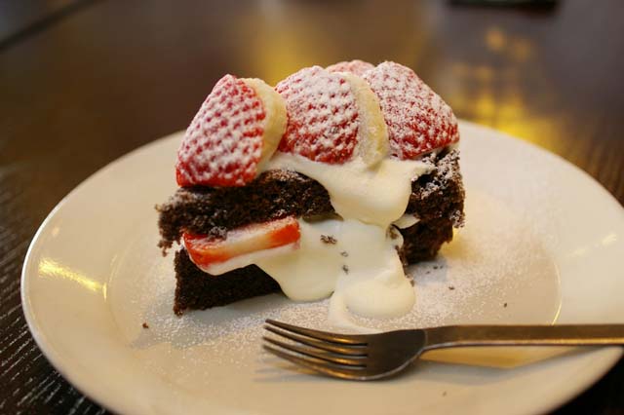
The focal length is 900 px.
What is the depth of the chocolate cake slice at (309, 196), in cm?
35.9
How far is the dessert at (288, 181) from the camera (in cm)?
35.9
